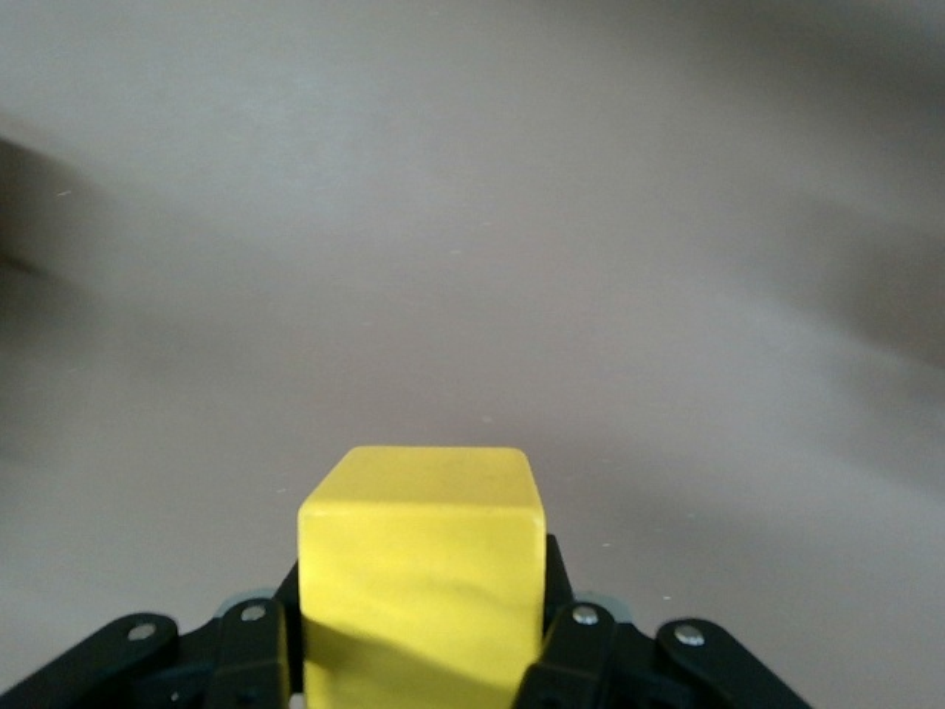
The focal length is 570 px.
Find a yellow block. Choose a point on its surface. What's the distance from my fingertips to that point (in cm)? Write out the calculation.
Where the fingertips would meet: pixel (438, 564), depth ~ 16.4 cm
Yellow block: pixel (421, 539), depth ~ 11.9 cm
Forward = object depth - fingertip depth = 11.9 - 16.4 = -4.5 cm
Right of the fingertips ~ -0.1 cm
Down from the fingertips ~ -2.2 cm
Total distance = sqrt(forward**2 + right**2 + down**2) = sqrt((-4.5)**2 + (-0.1)**2 + (-2.2)**2) = 5.0 cm
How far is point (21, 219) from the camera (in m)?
0.486
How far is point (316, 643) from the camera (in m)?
0.120
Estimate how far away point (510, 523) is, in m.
0.119
